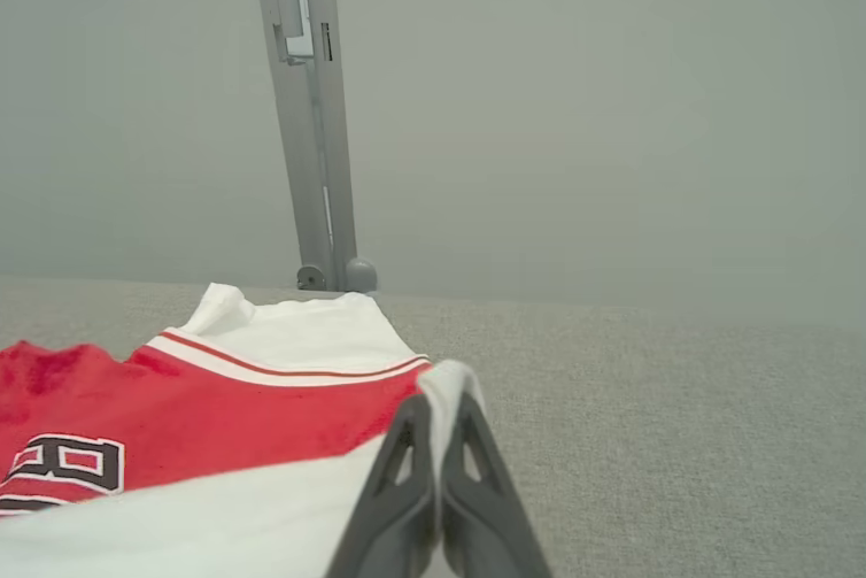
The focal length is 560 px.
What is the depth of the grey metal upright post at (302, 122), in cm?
55.2
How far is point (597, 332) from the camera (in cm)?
34.6
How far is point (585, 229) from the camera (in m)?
0.589
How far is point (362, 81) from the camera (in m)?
0.531
